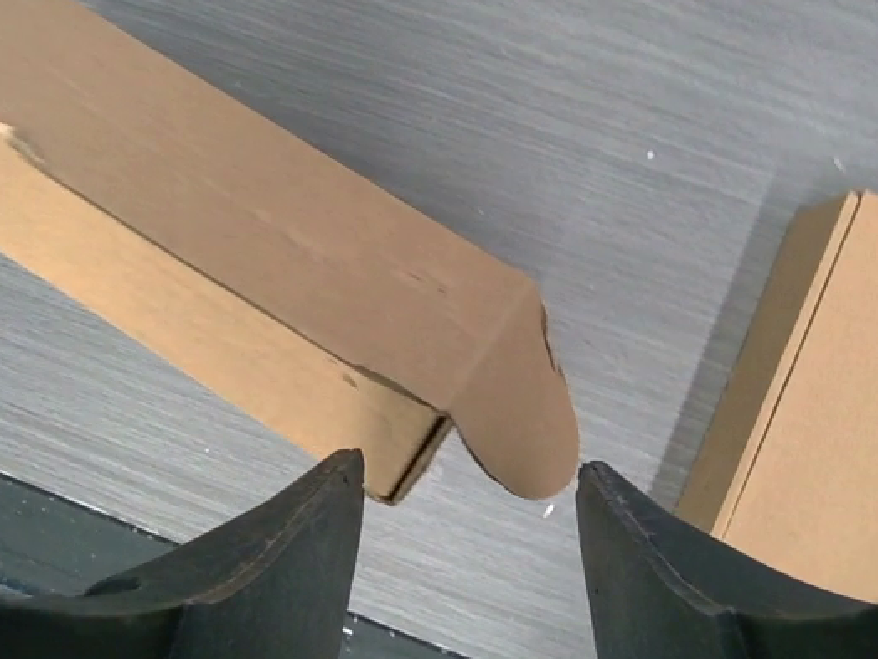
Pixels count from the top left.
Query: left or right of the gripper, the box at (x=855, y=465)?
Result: right
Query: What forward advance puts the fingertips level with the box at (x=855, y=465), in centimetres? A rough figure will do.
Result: 8
